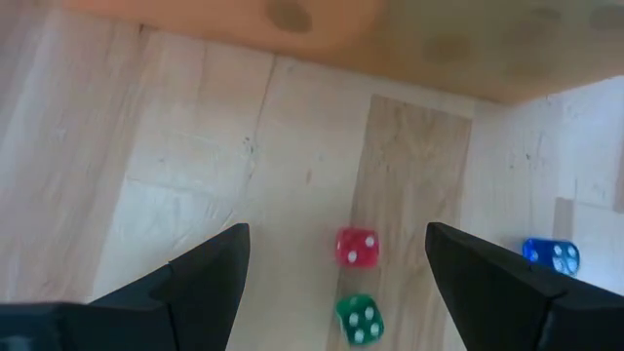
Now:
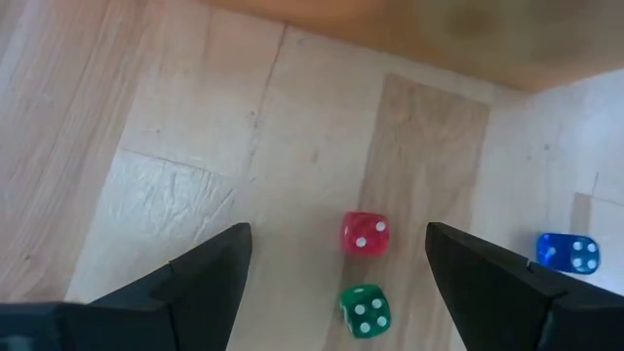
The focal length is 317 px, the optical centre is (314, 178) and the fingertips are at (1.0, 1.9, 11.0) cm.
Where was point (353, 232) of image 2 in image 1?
[345, 247]
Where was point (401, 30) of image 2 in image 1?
[383, 57]
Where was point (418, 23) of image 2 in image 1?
[399, 51]
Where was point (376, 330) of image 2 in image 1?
[370, 338]
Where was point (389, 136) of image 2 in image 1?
[377, 154]
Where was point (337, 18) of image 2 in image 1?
[323, 48]
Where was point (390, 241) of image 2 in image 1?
[380, 254]
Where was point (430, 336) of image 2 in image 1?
[423, 341]
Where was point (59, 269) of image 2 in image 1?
[77, 289]
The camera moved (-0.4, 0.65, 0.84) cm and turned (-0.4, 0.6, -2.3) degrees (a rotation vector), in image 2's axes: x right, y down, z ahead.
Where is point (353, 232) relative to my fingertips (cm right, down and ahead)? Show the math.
Match in image 1: (345, 247)
Lens distortion: small
Without the rotation = (345, 247) rotated by (0.4, -0.6, 2.3) degrees = (339, 246)
Shift in x = 339 − 353 = -14 px
Pixels from centre = 339 − 314 = 25 px
Depth = (focal length × move right − pixels from centre × move ahead) ÷ shift = (317 × (-0.4) − 25 × 0.84) ÷ (-14) = (-126.8 − 21) ÷ (-14) = -147.8 ÷ (-14) = 10.6 cm
Right of the camera = (x − centre x) × depth ÷ focal length = (353 − 314) × 10.6 ÷ 317 = 1.3 cm
Down from the camera = (y − centre y) × depth ÷ focal length = (232 − 178) × 10.6 ÷ 317 = 1.8 cm
Offset = (right, down, depth) − fingertips = (1.3, 1.8, 10.6) − (1.0, 1.9, 11.0) = (0.3, -0.1, -0.4) cm
If I closed now, would that point be between the fingertips? yes
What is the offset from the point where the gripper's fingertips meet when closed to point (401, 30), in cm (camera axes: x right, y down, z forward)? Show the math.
Match in image 1: (383, 57)
Lens distortion: small
Without the rotation = (383, 57) rotated by (0.4, -0.6, 2.3) degrees = (385, 58)
Shift in y = 58 − 30 = 28 px
Pixels from centre = 58 − 178 = -120 px
Depth = (focal length × move down − pixels from centre × move ahead) ÷ shift = (317 × 0.65 − (-120) × 0.84) ÷ 28 = (206.05 − (-100.8)) ÷ 28 = 306.85 ÷ 28 = 11.0 cm
Right of the camera = (x − centre x) × depth ÷ focal length = (401 − 314) × 11.0 ÷ 317 = 3.0 cm
Down from the camera = (y − centre y) × depth ÷ focal length = (30 − 178) × 11.0 ÷ 317 = -5.1 cm
Offset = (right, down, depth) − fingertips = (3.0, -5.1, 11.0) − (1.0, 1.9, 11.0) = (2.0, -7.0, 0.0) cm
If I closed now, would that point be between the fingertips? no
